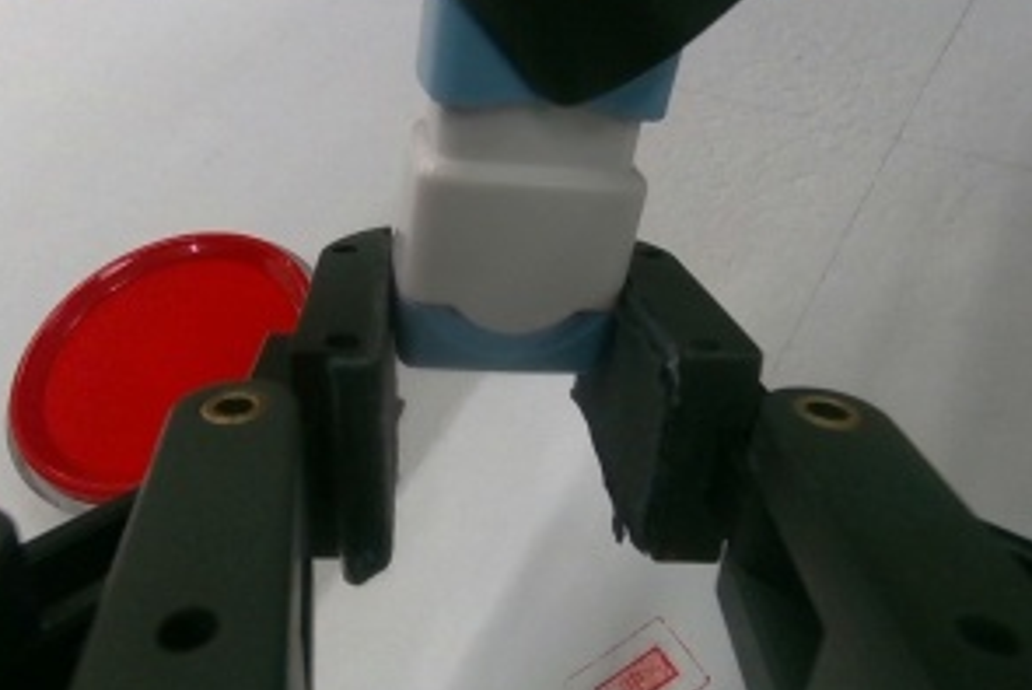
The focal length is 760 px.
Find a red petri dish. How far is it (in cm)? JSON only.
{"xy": [155, 330], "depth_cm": 18.3}
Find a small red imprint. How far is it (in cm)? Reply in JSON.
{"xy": [645, 674], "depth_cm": 13.2}
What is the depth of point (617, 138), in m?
0.10
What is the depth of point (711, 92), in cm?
21.9
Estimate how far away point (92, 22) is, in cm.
31.0
